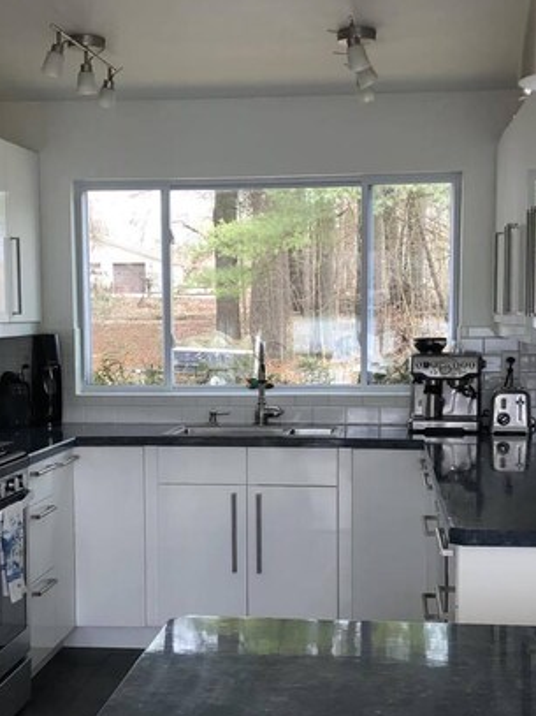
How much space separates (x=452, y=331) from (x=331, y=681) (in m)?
3.82

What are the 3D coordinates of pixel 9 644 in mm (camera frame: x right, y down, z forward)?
(-930, 1031, 3936)

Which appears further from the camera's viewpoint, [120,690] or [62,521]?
[62,521]

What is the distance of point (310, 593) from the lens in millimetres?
4731

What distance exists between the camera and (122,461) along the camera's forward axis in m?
4.81

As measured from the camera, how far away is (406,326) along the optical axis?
5.35m

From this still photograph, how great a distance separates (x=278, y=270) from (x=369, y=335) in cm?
54

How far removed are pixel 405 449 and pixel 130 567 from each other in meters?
1.30

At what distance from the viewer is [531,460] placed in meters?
4.08

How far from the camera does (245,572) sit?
4756 millimetres

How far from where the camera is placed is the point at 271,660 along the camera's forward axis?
172 cm

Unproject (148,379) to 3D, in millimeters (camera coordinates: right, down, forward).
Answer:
(-592, 107, 5504)

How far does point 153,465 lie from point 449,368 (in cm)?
137

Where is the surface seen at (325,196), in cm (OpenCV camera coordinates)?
(27, -76, 536)

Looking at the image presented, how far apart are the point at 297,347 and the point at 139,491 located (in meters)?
1.12

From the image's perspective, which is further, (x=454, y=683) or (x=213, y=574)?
(x=213, y=574)

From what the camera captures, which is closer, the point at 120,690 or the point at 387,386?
the point at 120,690

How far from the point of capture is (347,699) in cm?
154

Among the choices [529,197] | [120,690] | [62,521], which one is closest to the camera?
[120,690]

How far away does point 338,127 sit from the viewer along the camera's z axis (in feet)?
17.3

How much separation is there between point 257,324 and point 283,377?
29 centimetres

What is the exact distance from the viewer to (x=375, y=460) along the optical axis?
4.70 m

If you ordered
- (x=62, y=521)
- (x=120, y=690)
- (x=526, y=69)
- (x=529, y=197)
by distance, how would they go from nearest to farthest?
(x=526, y=69) < (x=120, y=690) < (x=529, y=197) < (x=62, y=521)
